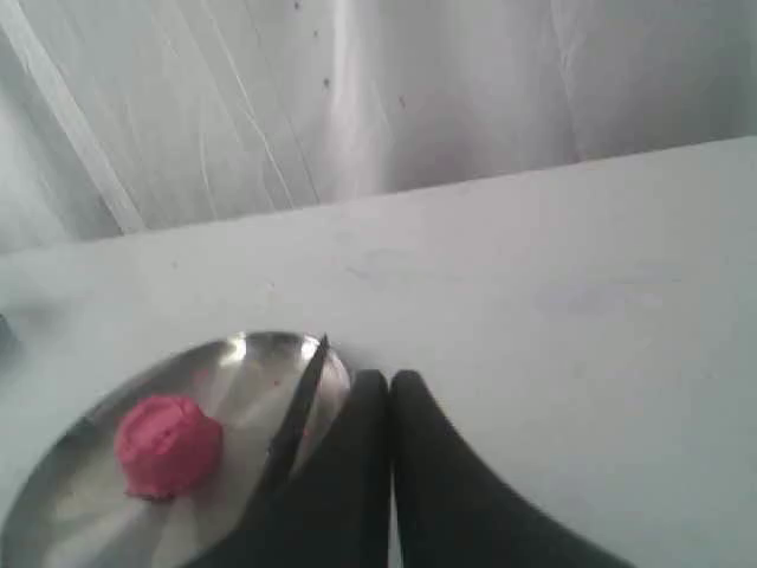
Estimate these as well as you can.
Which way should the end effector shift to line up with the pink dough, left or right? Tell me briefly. My answer: left.
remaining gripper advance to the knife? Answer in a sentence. It's 28.9 cm.
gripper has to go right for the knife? No
